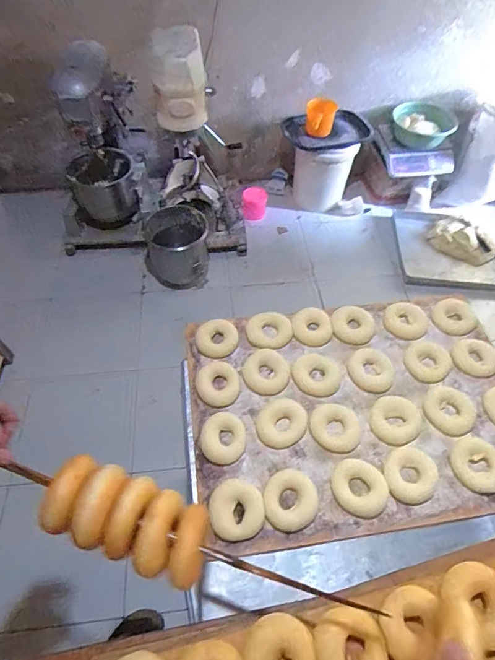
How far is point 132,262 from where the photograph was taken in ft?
6.026

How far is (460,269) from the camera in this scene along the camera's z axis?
6.316 feet

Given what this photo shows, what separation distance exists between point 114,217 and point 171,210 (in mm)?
279

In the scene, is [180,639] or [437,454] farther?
[437,454]

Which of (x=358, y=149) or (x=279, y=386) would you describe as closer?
(x=279, y=386)

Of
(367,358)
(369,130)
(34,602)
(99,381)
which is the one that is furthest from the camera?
(369,130)

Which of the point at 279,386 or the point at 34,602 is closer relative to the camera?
the point at 279,386

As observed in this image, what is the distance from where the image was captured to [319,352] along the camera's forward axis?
78.9 centimetres

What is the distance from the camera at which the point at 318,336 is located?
2.618 feet

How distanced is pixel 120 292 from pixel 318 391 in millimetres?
1377

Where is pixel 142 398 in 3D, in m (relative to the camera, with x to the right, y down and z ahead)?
(-0.406, 0.263, 1.536)

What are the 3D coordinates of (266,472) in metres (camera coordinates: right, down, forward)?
(0.031, 0.230, 0.643)

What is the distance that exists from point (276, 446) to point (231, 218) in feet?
5.029

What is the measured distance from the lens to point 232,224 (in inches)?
80.18

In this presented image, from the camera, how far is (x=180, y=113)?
1.548 meters

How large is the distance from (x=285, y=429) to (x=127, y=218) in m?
1.490

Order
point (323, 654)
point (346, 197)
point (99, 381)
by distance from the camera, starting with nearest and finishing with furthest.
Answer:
point (323, 654) < point (99, 381) < point (346, 197)

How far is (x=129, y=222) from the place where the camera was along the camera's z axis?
187.4 centimetres

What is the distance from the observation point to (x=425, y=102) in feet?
6.971

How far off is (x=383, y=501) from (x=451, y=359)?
317mm

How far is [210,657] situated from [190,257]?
4.520 feet

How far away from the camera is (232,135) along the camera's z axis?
7.674ft

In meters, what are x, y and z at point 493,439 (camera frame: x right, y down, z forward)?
(0.425, 0.190, 0.690)
